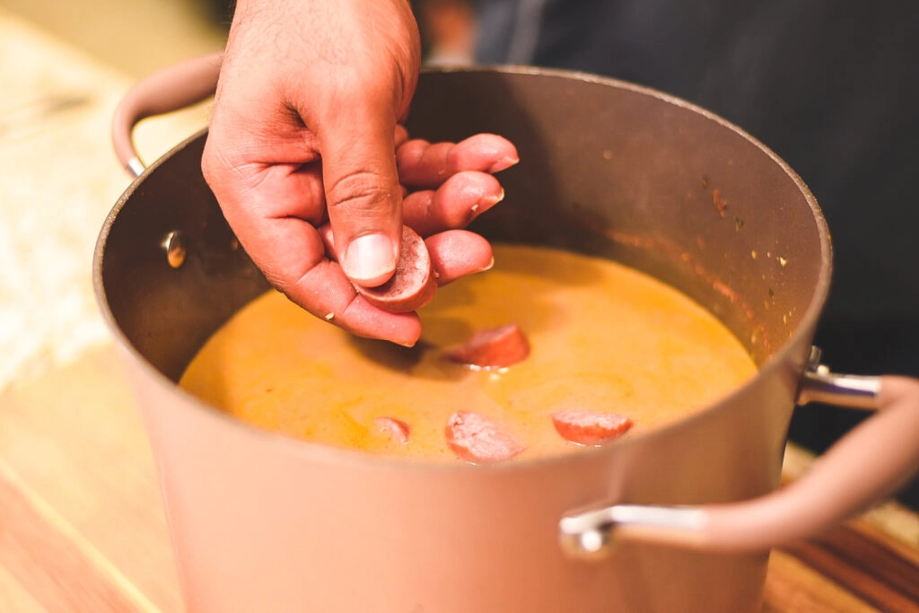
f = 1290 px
Give me the range from the camera to the pot rim. Give it in m. Answer in a sentence. Answer: The camera sees the pot rim at a depth of 0.419 metres.
What's the overall length of the pot rim, in m? Answer in a sentence. Answer: Measured along its longest side, the pot rim is about 0.240 metres.
